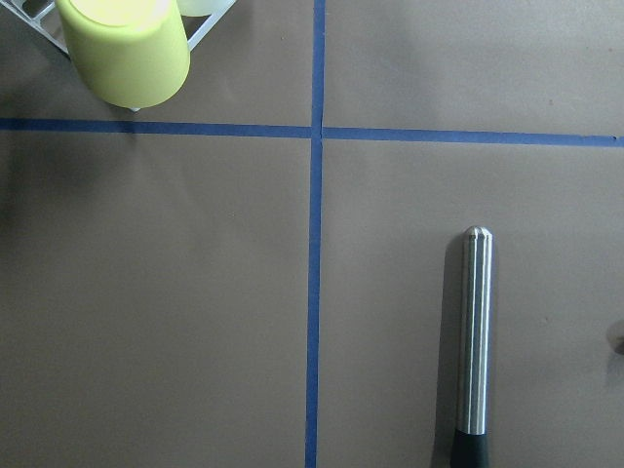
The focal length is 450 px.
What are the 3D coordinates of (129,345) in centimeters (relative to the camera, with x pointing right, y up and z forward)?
(-15.4, -9.2, 38.1)

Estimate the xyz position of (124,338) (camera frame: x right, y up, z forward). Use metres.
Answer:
(-0.158, -0.086, 0.381)

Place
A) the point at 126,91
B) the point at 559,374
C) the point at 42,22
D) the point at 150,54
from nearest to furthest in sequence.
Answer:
the point at 150,54 → the point at 126,91 → the point at 42,22 → the point at 559,374

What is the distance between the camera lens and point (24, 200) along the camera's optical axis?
37.5 cm

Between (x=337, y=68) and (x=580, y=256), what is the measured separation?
0.883ft

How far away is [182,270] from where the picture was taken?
0.383 meters

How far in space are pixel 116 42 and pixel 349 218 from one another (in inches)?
8.78

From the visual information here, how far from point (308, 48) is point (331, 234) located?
0.523 ft

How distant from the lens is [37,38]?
374 millimetres

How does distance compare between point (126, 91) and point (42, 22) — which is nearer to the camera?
point (126, 91)

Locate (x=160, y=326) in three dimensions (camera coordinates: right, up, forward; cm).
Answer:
(-12.8, -7.5, 38.2)

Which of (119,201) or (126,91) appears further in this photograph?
(119,201)

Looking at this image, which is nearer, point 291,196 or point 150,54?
point 150,54

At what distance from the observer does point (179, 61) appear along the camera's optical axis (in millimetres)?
282

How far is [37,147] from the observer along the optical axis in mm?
375

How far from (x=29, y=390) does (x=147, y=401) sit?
0.321ft

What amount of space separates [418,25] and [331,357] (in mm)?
295

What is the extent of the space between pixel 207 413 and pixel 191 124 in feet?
0.805

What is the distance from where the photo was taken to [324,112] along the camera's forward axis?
1.268 feet

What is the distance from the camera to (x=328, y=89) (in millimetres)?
386

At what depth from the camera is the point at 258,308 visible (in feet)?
1.267

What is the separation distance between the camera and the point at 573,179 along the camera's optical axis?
15.68 inches

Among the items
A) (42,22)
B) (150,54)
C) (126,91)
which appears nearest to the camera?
(150,54)
